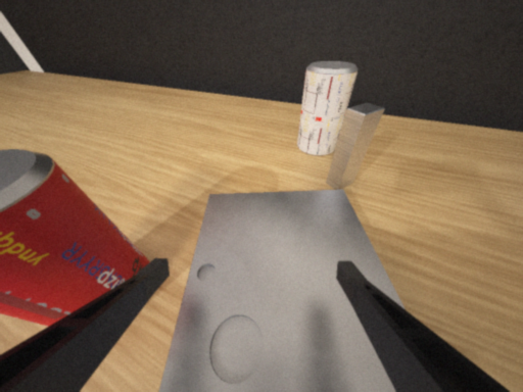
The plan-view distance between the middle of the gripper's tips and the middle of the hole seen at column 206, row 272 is 4 cm.
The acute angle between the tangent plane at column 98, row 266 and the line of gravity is 0°.
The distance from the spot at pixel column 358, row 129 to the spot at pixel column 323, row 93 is 9 cm.
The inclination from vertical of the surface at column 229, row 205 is 90°.
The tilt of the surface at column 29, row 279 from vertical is 0°.
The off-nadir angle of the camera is 46°.
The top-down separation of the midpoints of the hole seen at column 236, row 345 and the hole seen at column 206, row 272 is 6 cm.
